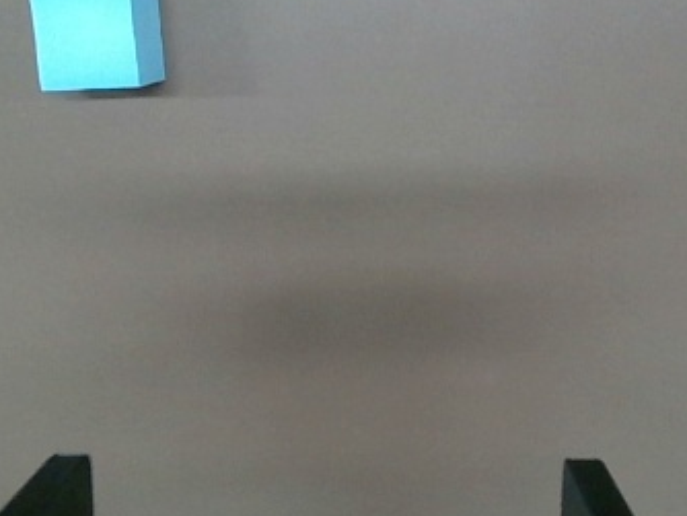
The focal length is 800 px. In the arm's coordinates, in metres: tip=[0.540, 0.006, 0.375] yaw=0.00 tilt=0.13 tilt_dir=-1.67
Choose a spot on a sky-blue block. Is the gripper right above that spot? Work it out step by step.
Sky-blue block: pixel (97, 31)
Where the gripper would land: (372, 143)
Error right in the image: about -0.161 m
Error up in the image: about 0.080 m
Image right, in the arm's axes = (cos(yaw), sin(yaw)) = (cos(0.00), sin(0.00)) = (1.000, 0.000)
Image up, in the arm's axes = (-sin(yaw), cos(yaw)) = (0.000, 1.000)
Move = error right * image right + error up * image up = -0.161 * (1.000, 0.000) + 0.080 * (0.000, 1.000) = (-0.161, 0.080) m
New position = tip + move = (0.540, 0.006) + (-0.161, 0.080) = (0.379, 0.086) m
Distance to move = sqrt((-0.161)^2 + 0.080^2) = 0.180 m
Lined up (within 0.02 m)? 0.180 >= 0.02, so no
